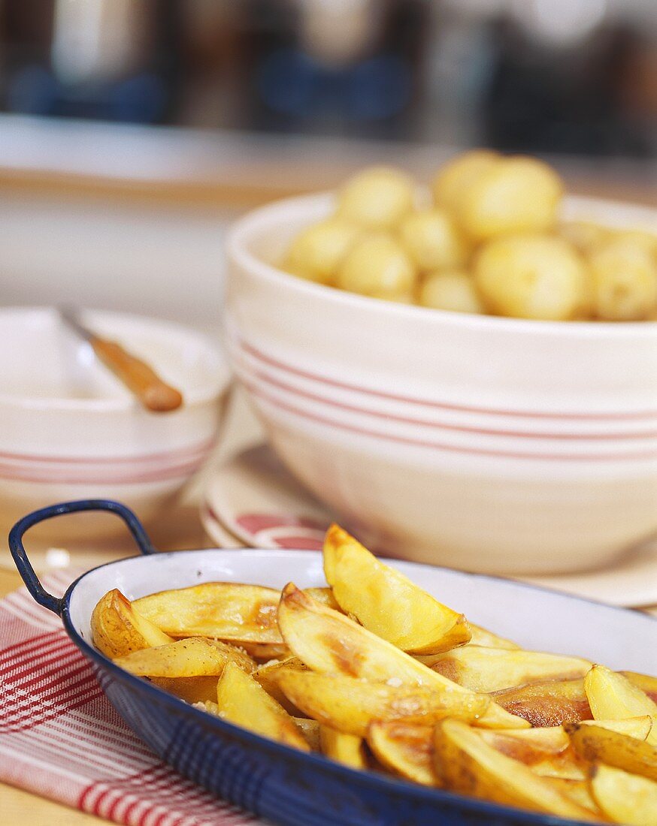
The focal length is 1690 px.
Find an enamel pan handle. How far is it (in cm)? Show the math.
Pixel: (59, 512)
Endpoints: (16, 565), (130, 510)
Size in the image = √((130 - 16)² + (565 - 510)²) = 127 px
Real size ≈ 5.2 cm
Depth = focal length · real size / size in the image = 1690 · 5.2 / 127 = 69.2 cm
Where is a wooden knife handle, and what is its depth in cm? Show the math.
Pixel: (137, 377)
Endpoints: (92, 339), (175, 409)
Size in the image = √((175 - 92)² + (409 - 339)²) = 109 px
Real size ≈ 5.5 cm
Depth = focal length · real size / size in the image = 1690 · 5.5 / 109 = 85.3 cm
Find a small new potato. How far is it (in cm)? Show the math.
Pixel: (531, 278)
Endpoints: (474, 267), (587, 287)
Size in the image = √((587 - 474)² + (287 - 267)²) = 115 px
Real size ≈ 5.6 cm
Depth = focal length · real size / size in the image = 1690 · 5.6 / 115 = 82.3 cm
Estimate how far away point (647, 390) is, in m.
0.801
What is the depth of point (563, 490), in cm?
81.3
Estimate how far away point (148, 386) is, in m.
0.836
